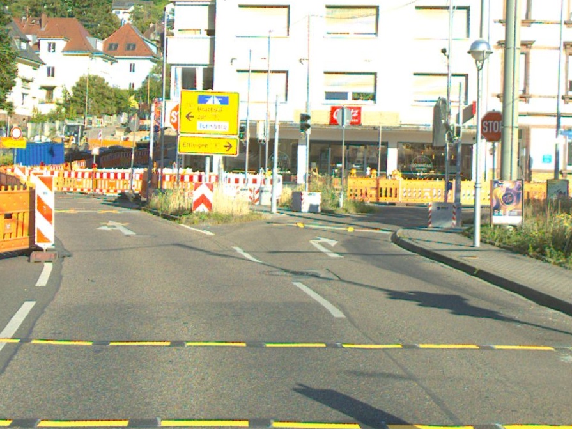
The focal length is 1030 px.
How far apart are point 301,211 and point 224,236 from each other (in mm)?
10320

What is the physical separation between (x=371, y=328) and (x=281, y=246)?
32.5 ft

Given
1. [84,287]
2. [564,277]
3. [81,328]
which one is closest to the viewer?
[81,328]

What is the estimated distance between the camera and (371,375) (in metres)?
7.62

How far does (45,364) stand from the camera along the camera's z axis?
7.88 metres

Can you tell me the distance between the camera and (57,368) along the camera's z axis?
778 cm

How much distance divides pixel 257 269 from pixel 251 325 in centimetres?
540

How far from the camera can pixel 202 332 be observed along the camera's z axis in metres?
9.39

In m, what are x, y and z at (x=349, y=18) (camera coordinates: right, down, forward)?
(3.02, -8.89, 48.81)

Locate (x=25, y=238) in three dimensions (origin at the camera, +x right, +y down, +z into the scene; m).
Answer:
(-4.16, 0.37, 16.40)

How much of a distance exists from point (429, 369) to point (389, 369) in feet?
1.06

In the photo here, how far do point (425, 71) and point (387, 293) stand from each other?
1445 inches

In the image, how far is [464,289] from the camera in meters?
13.4

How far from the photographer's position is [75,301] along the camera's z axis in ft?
37.1

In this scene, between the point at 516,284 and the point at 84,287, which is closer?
the point at 84,287

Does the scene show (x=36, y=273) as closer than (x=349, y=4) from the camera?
Yes

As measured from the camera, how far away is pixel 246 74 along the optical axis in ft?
162

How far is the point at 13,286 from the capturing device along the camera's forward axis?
12.7 metres

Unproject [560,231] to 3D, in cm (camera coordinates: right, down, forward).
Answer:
(466, 27, 1781)

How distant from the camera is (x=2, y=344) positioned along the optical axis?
8.69 m

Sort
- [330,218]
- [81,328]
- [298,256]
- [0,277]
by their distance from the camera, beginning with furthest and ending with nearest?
1. [330,218]
2. [298,256]
3. [0,277]
4. [81,328]

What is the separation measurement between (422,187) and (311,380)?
116ft

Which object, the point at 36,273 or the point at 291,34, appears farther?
the point at 291,34
